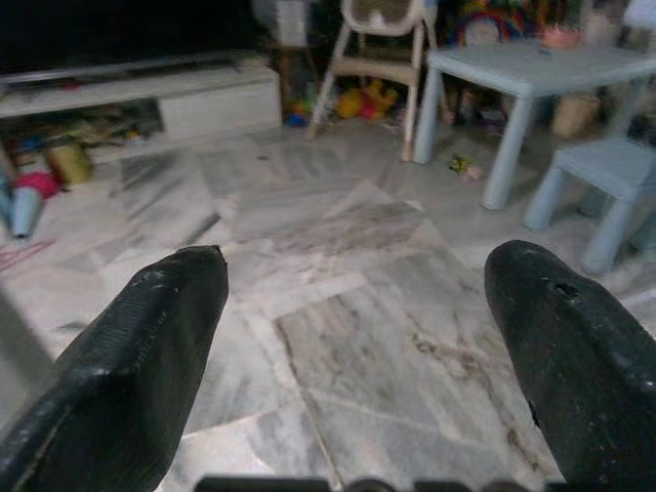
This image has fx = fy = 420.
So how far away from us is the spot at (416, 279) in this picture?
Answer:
126cm.
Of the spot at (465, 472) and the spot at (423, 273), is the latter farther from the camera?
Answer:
Yes.
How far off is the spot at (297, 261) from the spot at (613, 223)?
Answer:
92cm.
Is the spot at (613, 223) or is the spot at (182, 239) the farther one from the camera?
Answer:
The spot at (182, 239).
